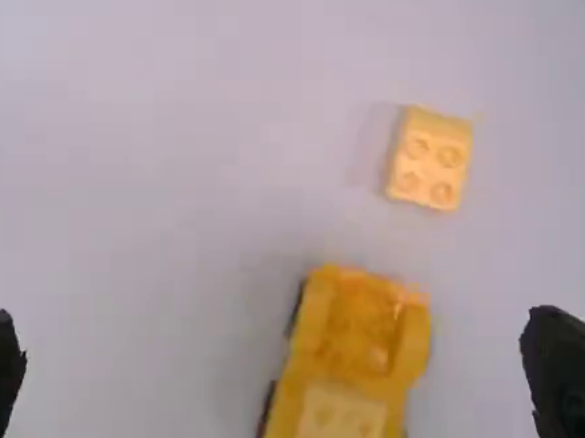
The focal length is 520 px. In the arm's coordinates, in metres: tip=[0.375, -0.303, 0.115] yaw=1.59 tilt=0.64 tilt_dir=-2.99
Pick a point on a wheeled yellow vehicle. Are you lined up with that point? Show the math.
Wheeled yellow vehicle: at (353, 350)
Going straight down, the gripper lands at: (302, 282)
Gap right in the picture ~ 0.020 m
Gap up in the picture ~ -0.026 m
Picture right, in the arm's axes = (cos(yaw), sin(yaw)) = (cos(1.59), sin(1.59)) = (-0.019, 1.000)
Picture up, in the arm's axes = (-sin(yaw), cos(yaw)) = (-1.000, -0.019)
Move = gap right * picture right + gap up * picture up = 0.020 * (-0.019, 1.000) + (-0.026) * (-1.000, -0.019) = (0.026, 0.020) m
Target = tip + move = (0.375, -0.303) + (0.026, 0.020) = (0.401, -0.283) m
Length of the move = sqrt(0.026**2 + 0.020**2) = 0.033 m
Lined up (within 0.02 m)? 0.033 >= 0.02, so no
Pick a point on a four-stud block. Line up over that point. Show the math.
Four-stud block: at (429, 159)
Going straight down, the gripper lands at: (302, 282)
Gap right in the picture ~ 0.055 m
Gap up in the picture ~ 0.051 m
Picture right, in the arm's axes = (cos(yaw), sin(yaw)) = (cos(1.59), sin(1.59)) = (-0.019, 1.000)
Picture up, in the arm's axes = (-sin(yaw), cos(yaw)) = (-1.000, -0.019)
Move = gap right * picture right + gap up * picture up = 0.055 * (-0.019, 1.000) + 0.051 * (-1.000, -0.019) = (-0.052, 0.054) m
Target = tip + move = (0.375, -0.303) + (-0.052, 0.054) = (0.323, -0.249) m
Length of the move = sqrt((-0.052)**2 + 0.054**2) = 0.075 m
Lined up already (within 0.02 m)? 0.075 >= 0.02, so no
